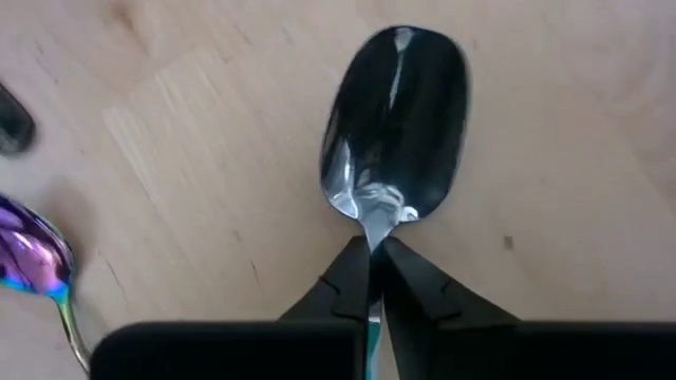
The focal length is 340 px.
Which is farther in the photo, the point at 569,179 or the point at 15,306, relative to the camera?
the point at 15,306

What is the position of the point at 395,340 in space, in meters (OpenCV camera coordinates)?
(0.013, 0.036, 0.082)

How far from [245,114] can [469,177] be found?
2.78 inches

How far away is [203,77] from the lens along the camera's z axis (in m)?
0.109

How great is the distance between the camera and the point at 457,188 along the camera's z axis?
9.9 centimetres

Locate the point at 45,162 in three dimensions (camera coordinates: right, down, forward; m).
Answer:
(-0.101, -0.010, 0.116)

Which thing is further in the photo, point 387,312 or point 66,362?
point 66,362

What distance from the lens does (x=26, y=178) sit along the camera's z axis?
0.117 meters

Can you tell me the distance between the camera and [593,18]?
3.71 inches

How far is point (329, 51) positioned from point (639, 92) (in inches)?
3.45

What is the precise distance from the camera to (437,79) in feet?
0.320

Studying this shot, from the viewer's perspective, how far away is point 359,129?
0.100 m

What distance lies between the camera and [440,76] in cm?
9.8

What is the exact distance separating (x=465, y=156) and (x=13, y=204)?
140 millimetres

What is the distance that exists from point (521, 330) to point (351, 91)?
0.081 m

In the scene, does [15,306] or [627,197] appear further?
[15,306]

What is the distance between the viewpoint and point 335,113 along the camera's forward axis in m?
0.102
